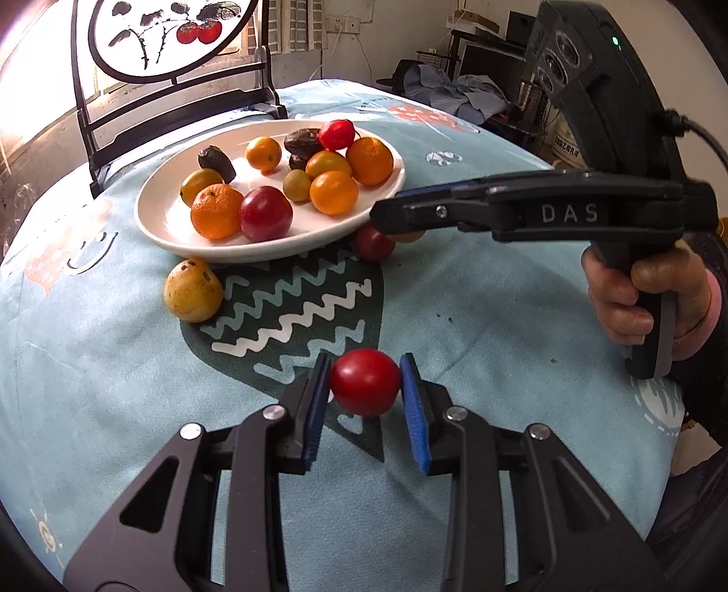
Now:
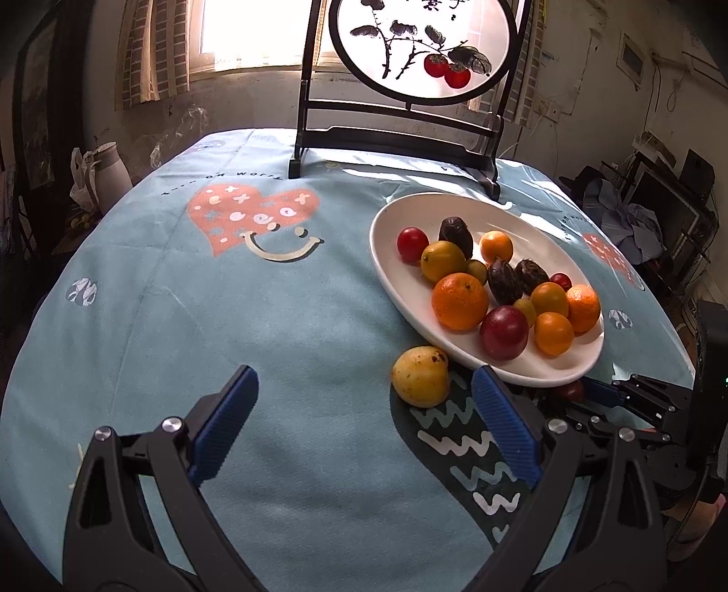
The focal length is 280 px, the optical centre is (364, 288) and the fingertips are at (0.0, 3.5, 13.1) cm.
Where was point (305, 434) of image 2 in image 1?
[125, 391]
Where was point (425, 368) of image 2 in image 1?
[177, 279]
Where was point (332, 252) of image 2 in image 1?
[125, 237]
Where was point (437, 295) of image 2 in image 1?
[191, 217]
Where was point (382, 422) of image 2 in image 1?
[179, 351]
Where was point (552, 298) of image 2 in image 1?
[325, 163]
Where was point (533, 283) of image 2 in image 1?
[308, 162]
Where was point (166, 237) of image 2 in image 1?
[17, 305]
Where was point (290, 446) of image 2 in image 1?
[117, 408]
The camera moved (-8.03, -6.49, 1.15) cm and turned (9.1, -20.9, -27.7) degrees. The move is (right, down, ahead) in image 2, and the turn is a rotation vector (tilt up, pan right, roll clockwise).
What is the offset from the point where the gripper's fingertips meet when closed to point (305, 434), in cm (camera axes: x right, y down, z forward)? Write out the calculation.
Same point in image 1: (125, 391)
Lens distortion: too large to triangulate
Depth ≈ 14.5 cm
Right of the camera ≈ -3.4 cm
Down from the camera ≈ 8.5 cm
Offset = (right, down, depth) - fingertips = (-3.4, 8.5, 14.5) - (0.0, 3.5, 13.1) = (-3.4, 5.0, 1.4) cm
Between the fingers? no
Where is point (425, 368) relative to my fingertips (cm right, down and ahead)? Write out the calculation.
Same point in image 1: (177, 279)
Lens distortion: too large to triangulate
Depth ≈ 15.7 cm
Right of the camera ≈ 3.6 cm
Down from the camera ≈ 4.6 cm
Offset = (right, down, depth) - fingertips = (3.6, 4.6, 15.7) - (0.0, 3.5, 13.1) = (3.6, 1.1, 2.6) cm
Between the fingers? no
